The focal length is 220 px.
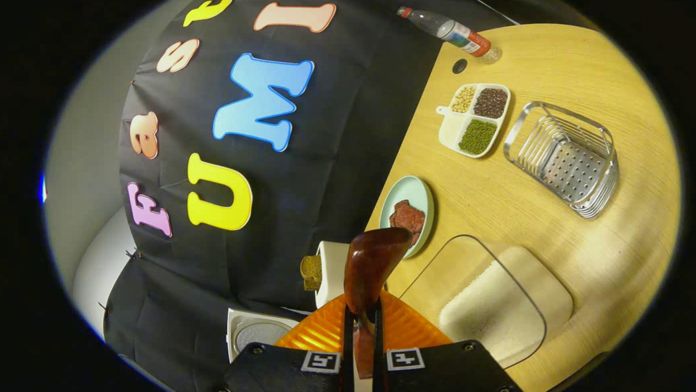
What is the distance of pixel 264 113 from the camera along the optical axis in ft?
2.06

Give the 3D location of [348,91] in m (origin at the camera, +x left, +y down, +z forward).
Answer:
(0.005, -0.377, 0.611)

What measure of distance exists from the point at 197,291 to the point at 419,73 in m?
1.58

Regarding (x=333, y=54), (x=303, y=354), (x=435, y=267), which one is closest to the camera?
(x=303, y=354)

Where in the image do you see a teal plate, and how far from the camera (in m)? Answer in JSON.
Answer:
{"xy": [414, 189], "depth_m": 0.493}

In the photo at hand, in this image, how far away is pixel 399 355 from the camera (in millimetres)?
60

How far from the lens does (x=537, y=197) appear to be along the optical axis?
194mm

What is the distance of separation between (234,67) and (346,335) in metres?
0.83

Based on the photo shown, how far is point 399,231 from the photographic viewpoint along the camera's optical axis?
9.6 centimetres

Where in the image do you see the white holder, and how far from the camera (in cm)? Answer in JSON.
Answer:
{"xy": [332, 272], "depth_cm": 47.6}

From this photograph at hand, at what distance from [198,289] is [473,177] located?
1.38 m

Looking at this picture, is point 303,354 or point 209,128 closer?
point 303,354

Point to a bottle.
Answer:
(449, 31)

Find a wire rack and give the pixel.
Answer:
(565, 159)

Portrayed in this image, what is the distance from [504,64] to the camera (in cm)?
24.3

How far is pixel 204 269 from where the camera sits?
90.6 cm

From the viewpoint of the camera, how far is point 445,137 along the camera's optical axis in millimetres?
409

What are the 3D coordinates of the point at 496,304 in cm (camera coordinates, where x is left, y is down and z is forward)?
(-19.5, 16.2, 19.8)

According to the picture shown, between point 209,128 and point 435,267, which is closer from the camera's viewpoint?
point 435,267

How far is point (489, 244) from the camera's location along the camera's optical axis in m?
0.26

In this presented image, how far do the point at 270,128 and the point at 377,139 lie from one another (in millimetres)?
369

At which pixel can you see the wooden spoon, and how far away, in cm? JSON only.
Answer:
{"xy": [369, 269], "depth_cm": 9.3}
